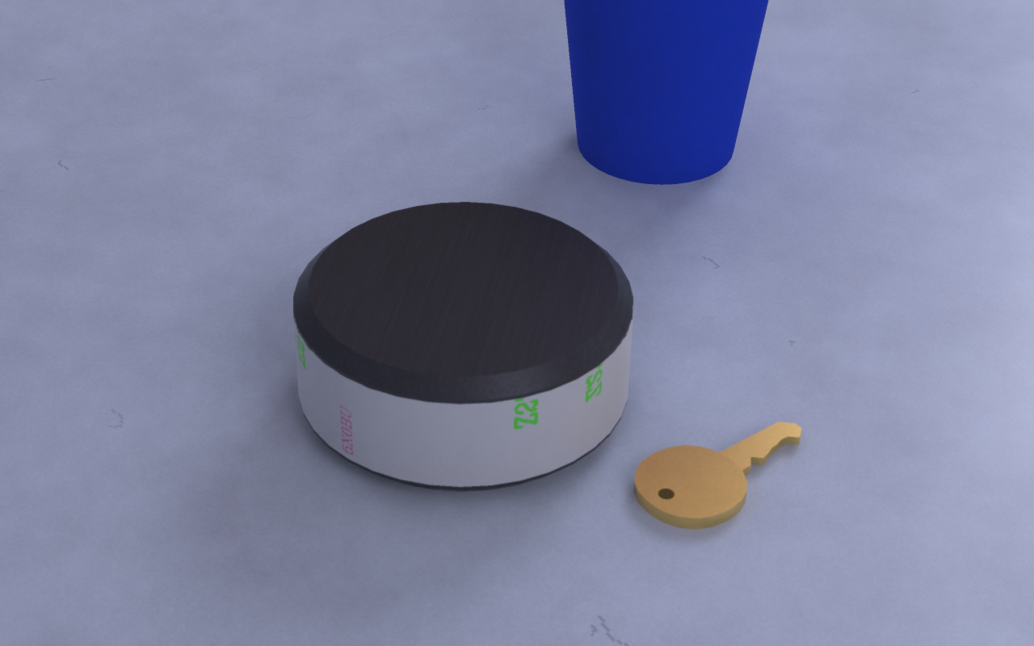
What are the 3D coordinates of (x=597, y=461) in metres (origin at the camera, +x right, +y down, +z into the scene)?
(0.020, 0.034, 0.459)

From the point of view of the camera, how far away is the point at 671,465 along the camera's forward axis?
1.486 ft

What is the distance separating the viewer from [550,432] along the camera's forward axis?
0.441 m

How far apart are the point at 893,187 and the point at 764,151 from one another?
0.043 meters

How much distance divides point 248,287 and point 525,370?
4.67 inches

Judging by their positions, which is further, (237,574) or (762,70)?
(762,70)

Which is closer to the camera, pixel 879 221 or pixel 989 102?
pixel 879 221

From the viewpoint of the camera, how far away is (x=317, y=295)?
1.492 feet

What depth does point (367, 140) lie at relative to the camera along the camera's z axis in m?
0.587

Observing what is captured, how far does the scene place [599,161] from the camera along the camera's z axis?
572 mm

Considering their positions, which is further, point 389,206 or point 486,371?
point 389,206

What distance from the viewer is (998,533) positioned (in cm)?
44.0

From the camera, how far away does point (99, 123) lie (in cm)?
59.4

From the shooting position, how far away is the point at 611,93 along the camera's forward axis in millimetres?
552

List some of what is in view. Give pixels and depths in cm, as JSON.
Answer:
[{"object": "key", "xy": [705, 478], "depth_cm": 44.9}]

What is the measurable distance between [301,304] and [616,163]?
0.482 ft

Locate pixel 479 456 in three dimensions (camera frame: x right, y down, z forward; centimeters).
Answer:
(-0.9, 3.2, 43.8)

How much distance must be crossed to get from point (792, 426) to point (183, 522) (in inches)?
6.01
